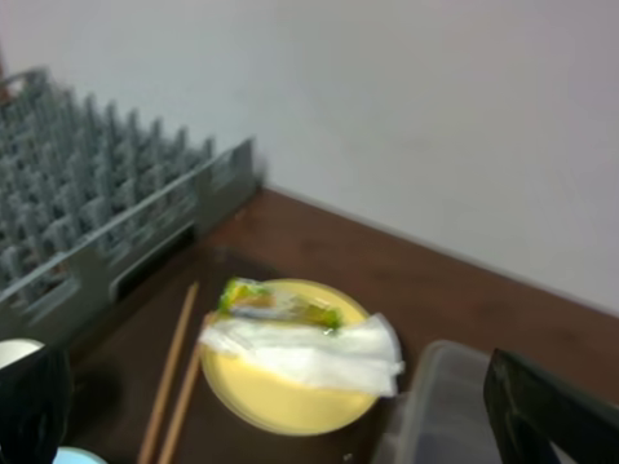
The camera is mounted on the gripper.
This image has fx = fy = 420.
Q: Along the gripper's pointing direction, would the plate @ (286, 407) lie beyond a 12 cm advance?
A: Yep.
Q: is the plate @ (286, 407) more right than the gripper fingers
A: Yep.
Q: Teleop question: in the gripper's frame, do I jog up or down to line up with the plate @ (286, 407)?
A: Down.
